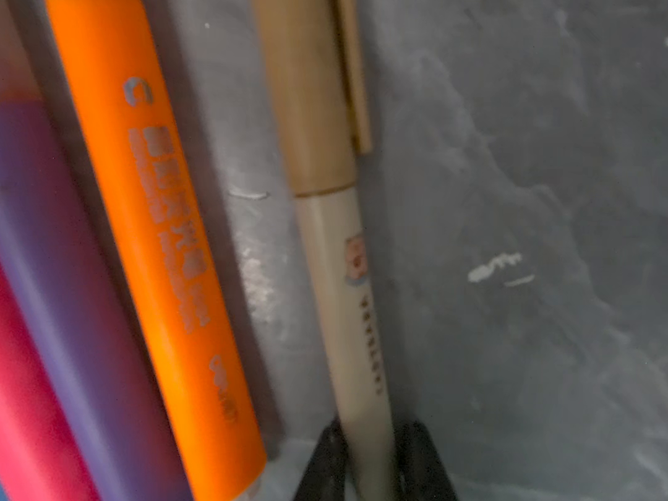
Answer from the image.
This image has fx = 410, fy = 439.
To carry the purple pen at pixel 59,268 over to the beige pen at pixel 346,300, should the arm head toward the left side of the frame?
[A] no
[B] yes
A
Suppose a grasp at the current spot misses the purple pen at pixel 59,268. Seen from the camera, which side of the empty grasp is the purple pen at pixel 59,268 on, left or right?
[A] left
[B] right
A
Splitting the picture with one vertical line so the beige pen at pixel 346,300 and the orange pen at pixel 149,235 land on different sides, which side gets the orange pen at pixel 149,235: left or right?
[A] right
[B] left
B
